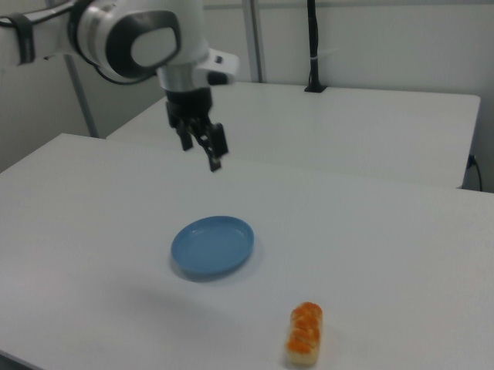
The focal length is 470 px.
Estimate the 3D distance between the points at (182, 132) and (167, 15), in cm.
27.4
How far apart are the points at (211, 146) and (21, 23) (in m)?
0.33
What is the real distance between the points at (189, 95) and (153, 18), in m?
0.15
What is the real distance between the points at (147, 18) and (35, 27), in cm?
15.5
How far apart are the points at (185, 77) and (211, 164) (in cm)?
17.5
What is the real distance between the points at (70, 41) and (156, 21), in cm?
13.9
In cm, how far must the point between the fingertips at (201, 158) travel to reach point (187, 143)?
4.5
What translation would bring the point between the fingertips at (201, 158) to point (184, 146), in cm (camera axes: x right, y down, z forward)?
-3.6, -2.3, 1.6
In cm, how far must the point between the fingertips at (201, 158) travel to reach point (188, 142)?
4.6
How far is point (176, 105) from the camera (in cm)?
76.5
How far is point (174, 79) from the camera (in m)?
0.72
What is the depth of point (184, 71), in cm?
71.4
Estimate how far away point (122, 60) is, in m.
0.62
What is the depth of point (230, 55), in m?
0.76
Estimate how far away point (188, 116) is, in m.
0.78
